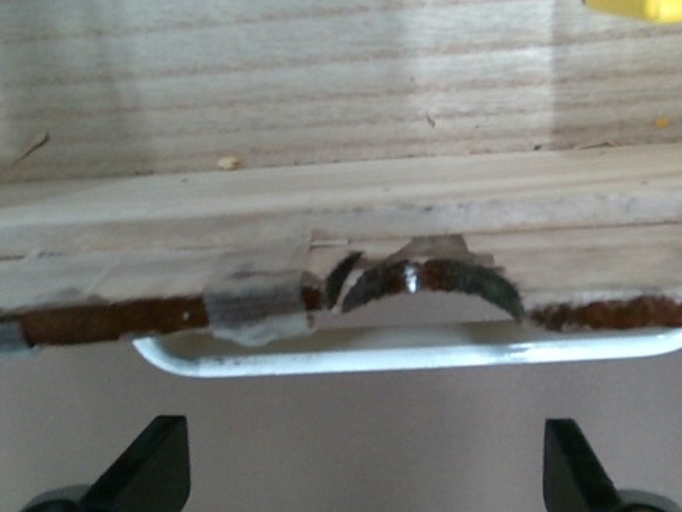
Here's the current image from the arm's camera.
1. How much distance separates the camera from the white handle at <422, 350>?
22.3 centimeters.
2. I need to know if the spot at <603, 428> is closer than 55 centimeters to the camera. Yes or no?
Yes.
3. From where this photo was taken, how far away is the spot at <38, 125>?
22.0 centimeters.
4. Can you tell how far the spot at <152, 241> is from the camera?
18.2 centimeters.
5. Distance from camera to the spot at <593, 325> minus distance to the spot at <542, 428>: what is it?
-21.1 centimeters.
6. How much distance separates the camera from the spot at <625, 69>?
18.8 centimeters.
